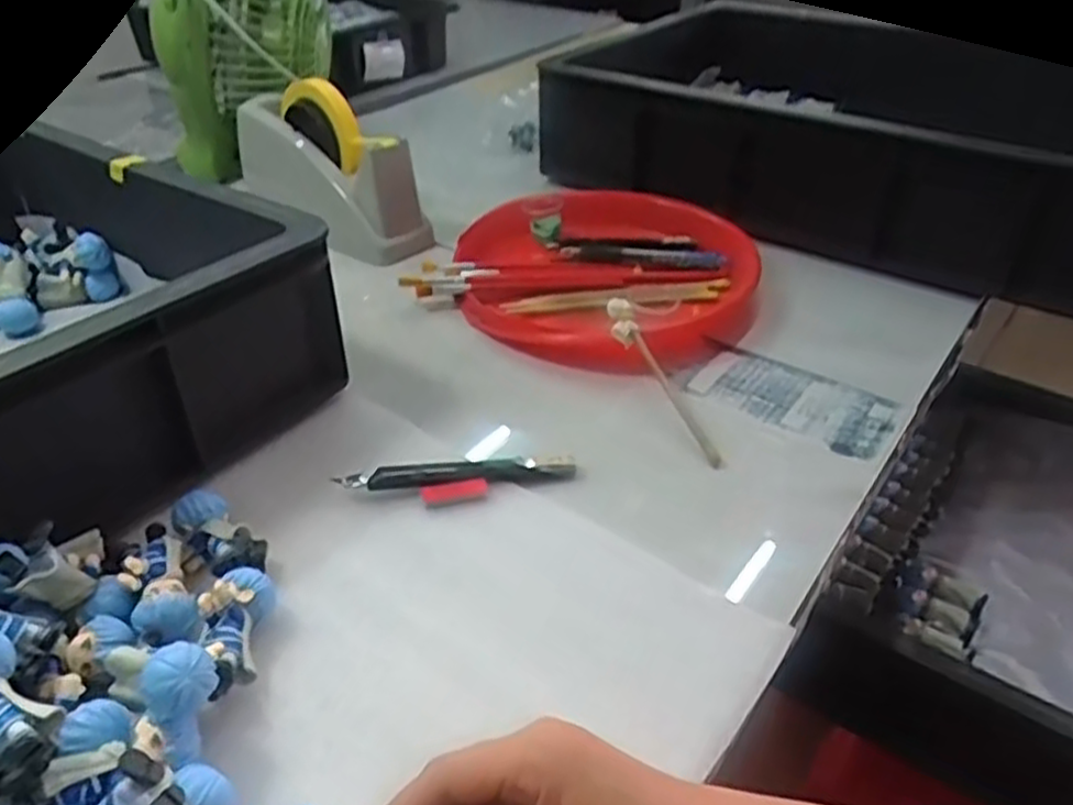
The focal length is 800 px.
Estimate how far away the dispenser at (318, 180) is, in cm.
75.4
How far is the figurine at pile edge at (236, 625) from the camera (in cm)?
36.6
